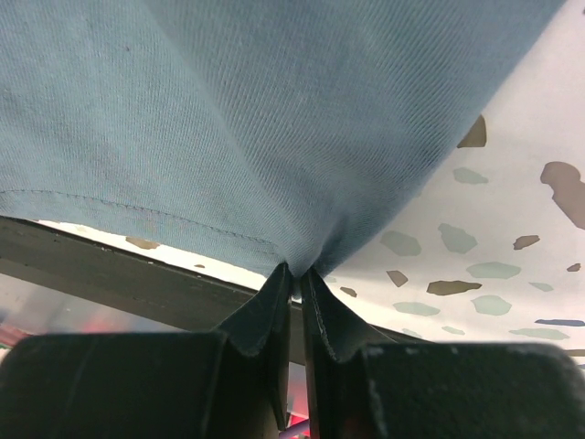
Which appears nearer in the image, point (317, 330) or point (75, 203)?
point (317, 330)

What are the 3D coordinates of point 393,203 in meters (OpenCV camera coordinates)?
(0.027, -0.006, 0.102)

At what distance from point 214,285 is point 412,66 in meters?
0.153

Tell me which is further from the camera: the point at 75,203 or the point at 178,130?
the point at 75,203

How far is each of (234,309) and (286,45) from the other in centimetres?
16.9

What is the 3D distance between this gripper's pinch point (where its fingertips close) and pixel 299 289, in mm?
42

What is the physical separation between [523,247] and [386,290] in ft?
0.195

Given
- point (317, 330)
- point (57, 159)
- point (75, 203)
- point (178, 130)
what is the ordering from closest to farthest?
point (317, 330) → point (178, 130) → point (57, 159) → point (75, 203)

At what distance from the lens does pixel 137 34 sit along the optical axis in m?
0.077

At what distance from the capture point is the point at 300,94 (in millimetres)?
81

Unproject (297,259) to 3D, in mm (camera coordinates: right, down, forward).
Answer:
(-1, 13, 139)

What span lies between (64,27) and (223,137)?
0.138ft

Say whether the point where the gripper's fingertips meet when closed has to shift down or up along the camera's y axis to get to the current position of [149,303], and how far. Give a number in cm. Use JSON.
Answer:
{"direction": "down", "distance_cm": 3.5}

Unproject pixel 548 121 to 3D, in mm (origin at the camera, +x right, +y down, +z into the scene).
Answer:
(49, -21, 70)

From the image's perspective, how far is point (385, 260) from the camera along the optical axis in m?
0.131

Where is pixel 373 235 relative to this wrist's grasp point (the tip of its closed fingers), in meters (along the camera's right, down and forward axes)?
(0.025, -0.015, -0.032)

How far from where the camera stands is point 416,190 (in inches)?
3.74

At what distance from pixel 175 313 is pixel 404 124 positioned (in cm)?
21.7

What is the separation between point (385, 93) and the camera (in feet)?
0.249

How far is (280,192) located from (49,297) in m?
0.301

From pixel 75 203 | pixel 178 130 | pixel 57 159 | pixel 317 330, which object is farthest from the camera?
pixel 75 203

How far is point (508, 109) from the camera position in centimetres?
7.0

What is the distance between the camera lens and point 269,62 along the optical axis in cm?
7.5

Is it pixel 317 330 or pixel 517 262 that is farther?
pixel 517 262

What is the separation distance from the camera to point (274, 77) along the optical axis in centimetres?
7.8

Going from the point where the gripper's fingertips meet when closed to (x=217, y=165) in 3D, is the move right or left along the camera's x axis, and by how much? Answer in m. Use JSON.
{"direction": "left", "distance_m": 0.023}

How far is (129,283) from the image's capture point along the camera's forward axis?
221 millimetres
